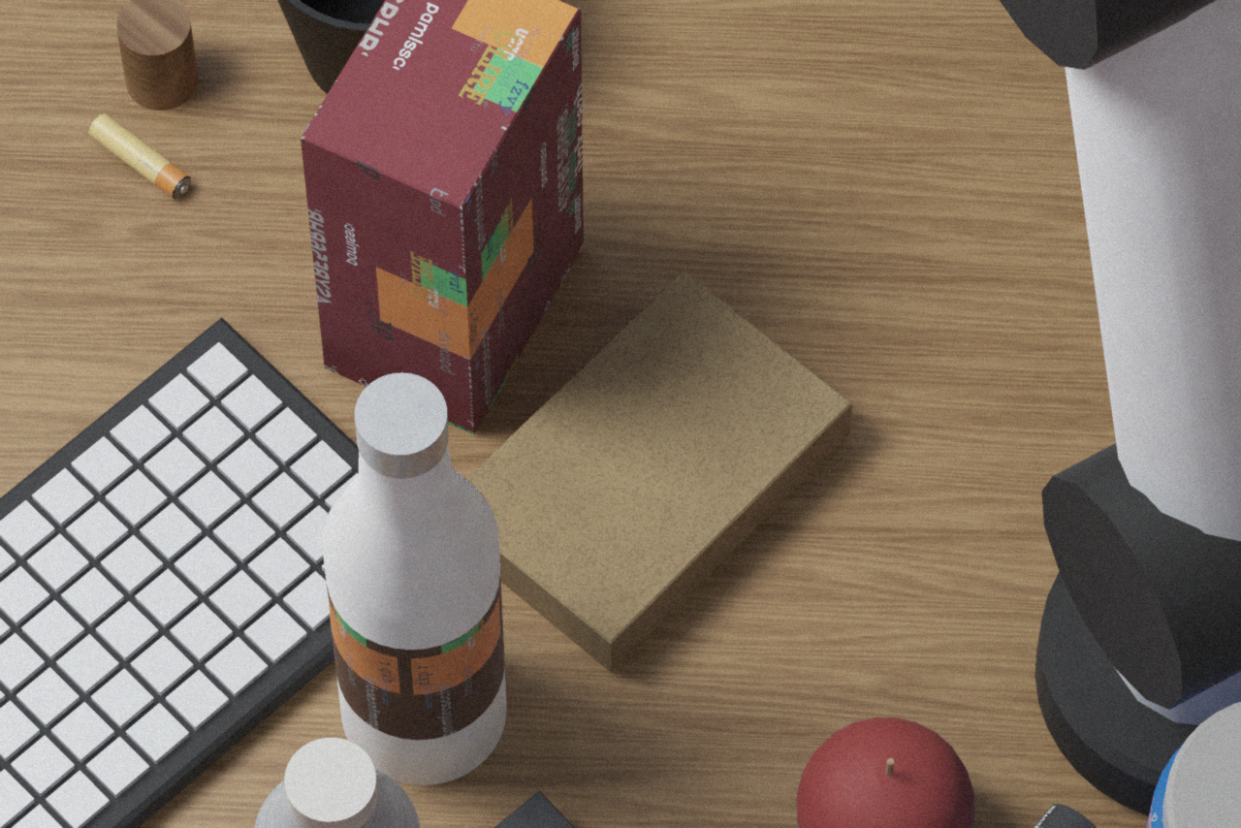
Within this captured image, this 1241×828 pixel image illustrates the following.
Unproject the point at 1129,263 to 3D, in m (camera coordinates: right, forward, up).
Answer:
(0.162, 1.687, 0.048)

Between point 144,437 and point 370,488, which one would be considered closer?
point 370,488

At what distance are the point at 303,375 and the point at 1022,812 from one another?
0.32 meters

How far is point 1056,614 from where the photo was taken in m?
1.90

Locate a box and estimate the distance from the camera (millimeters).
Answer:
(653,467), 1937 millimeters

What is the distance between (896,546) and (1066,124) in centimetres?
19.4

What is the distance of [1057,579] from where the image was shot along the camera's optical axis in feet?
6.26

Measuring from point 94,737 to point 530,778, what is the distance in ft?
0.52

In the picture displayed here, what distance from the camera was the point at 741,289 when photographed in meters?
2.00

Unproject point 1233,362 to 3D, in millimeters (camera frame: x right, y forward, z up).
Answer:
(198, 1709, 17)

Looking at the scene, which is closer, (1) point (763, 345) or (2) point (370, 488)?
(2) point (370, 488)

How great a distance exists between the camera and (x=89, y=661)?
1.91m

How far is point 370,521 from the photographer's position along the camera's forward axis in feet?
5.77

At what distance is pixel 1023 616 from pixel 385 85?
311 millimetres

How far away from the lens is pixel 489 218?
186.1 cm

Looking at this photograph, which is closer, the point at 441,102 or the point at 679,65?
the point at 441,102

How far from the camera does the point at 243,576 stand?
192.6 cm

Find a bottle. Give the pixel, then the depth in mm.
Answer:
(415, 593), 1776 mm

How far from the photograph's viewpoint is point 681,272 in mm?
1975
